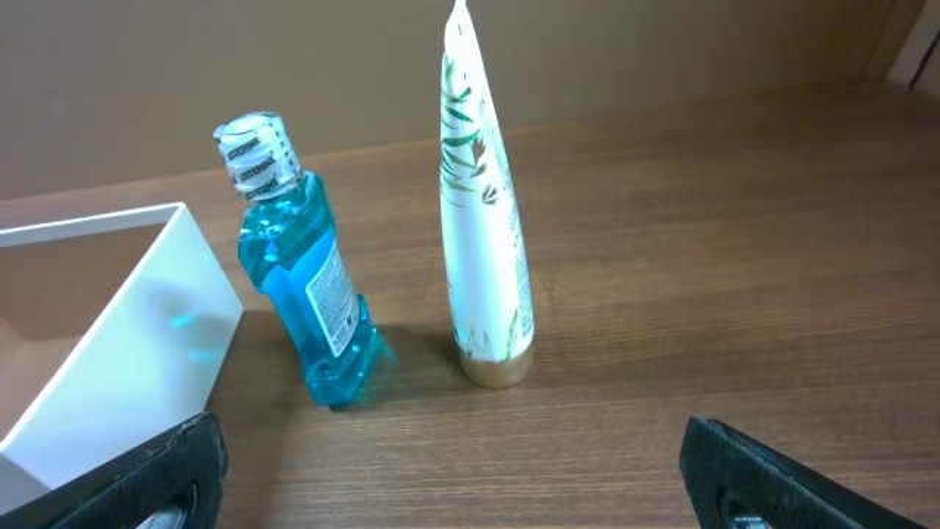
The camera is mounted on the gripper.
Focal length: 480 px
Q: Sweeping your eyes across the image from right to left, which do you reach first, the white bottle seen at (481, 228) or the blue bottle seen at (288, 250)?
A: the white bottle
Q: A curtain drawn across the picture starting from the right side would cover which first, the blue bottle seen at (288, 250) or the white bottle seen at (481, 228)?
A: the white bottle
